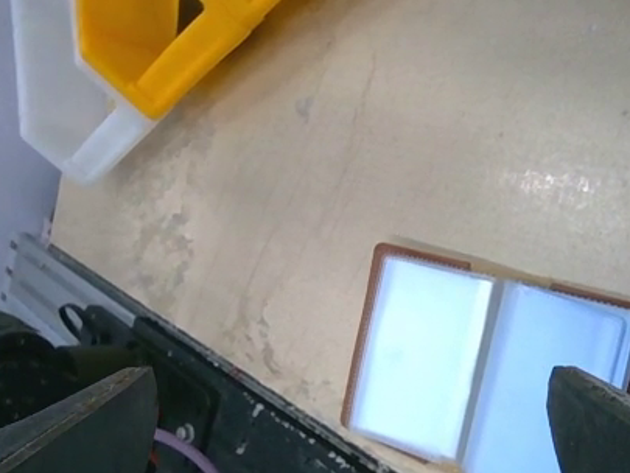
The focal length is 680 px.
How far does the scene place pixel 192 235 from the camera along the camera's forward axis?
515mm

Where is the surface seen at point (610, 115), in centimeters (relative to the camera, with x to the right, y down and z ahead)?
(13.0, -5.3, 29.1)

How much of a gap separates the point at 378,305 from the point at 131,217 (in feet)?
1.00

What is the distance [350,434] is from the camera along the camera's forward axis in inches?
15.04

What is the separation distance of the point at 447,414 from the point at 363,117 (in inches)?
7.00

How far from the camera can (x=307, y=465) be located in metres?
0.40

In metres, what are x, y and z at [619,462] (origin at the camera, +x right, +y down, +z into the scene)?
(0.048, 0.036, 0.102)

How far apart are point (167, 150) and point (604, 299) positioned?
37.4 centimetres

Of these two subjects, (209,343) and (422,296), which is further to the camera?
(209,343)

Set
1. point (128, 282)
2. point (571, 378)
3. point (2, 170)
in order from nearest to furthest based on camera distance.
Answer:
point (571, 378) → point (128, 282) → point (2, 170)

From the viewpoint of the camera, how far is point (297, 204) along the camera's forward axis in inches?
17.06

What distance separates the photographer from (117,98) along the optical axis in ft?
1.65

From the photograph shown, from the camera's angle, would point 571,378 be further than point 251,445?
No

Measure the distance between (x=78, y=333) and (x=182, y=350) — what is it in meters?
0.14

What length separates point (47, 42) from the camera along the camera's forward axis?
604mm

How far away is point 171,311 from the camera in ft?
1.73

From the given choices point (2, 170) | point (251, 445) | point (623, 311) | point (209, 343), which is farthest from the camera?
point (2, 170)

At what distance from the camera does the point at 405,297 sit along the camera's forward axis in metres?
0.34

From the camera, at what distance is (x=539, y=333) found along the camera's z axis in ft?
0.96

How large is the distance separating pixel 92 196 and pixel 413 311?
0.40 metres

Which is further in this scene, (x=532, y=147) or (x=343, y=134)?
(x=343, y=134)

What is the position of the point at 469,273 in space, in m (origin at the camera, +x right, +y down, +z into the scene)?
(0.075, 0.018, 0.323)

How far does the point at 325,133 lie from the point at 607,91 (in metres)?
0.18
